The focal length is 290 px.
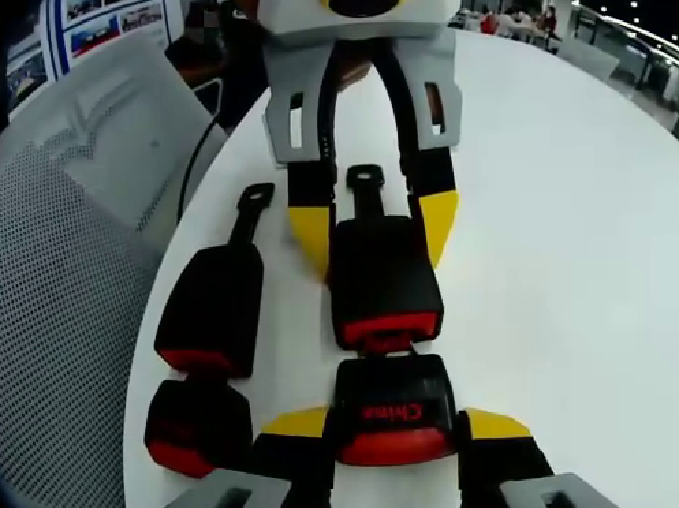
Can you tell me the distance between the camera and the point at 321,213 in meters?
0.15

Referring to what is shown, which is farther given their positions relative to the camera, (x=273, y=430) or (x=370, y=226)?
(x=370, y=226)

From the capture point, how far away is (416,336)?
135 millimetres

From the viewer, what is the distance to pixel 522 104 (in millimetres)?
349

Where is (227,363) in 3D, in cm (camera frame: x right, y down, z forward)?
(-5.5, 5.1, 12.4)

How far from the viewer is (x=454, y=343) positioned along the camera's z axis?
0.14 m

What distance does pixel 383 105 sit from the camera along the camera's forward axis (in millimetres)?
334

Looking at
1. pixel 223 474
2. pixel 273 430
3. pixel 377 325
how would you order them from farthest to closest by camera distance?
1. pixel 377 325
2. pixel 273 430
3. pixel 223 474

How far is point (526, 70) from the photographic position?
0.53m

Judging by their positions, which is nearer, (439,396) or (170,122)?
(439,396)

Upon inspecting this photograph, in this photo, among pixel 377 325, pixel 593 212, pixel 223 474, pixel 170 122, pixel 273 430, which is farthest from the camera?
pixel 170 122

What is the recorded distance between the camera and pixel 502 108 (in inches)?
13.05

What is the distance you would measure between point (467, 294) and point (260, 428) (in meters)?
0.14

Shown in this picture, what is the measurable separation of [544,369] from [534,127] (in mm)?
325

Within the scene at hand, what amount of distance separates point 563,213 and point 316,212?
20.5 centimetres

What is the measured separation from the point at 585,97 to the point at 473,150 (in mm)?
560

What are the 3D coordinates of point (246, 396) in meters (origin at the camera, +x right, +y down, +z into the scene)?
(-0.051, 0.073, 0.134)

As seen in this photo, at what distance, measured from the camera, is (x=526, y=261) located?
0.17 m

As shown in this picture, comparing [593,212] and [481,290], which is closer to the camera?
[481,290]

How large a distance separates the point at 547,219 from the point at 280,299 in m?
0.21

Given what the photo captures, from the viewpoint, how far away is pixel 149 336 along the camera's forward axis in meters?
0.16

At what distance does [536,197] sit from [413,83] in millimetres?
162

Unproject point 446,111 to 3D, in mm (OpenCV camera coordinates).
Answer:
(51, -73, 127)
